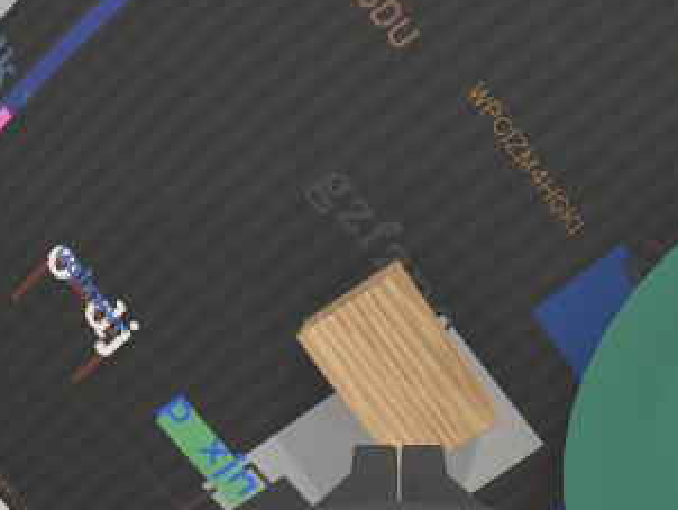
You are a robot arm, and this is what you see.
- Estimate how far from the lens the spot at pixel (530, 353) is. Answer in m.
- 0.238 m
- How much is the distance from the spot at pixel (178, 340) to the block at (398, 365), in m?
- 0.093 m
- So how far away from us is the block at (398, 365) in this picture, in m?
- 0.218 m
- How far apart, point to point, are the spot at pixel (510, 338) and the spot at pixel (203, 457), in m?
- 0.138 m
